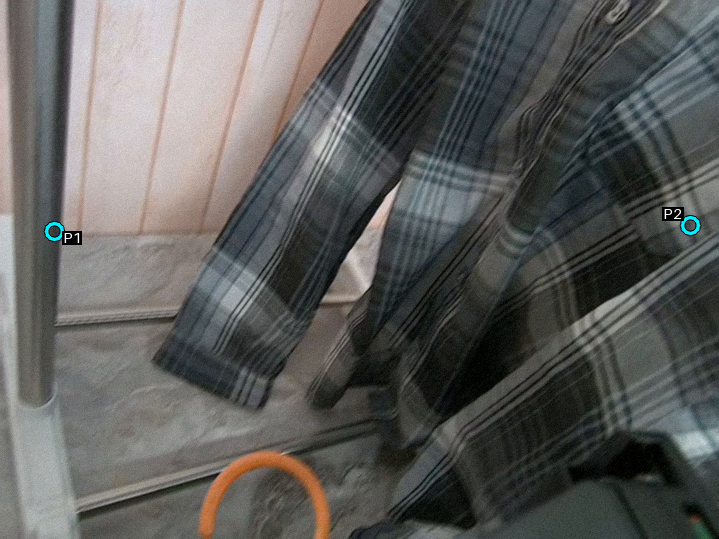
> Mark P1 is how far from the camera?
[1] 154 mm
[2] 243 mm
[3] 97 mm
2
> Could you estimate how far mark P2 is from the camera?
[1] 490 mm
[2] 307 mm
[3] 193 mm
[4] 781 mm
2
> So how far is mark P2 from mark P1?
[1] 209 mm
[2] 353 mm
2
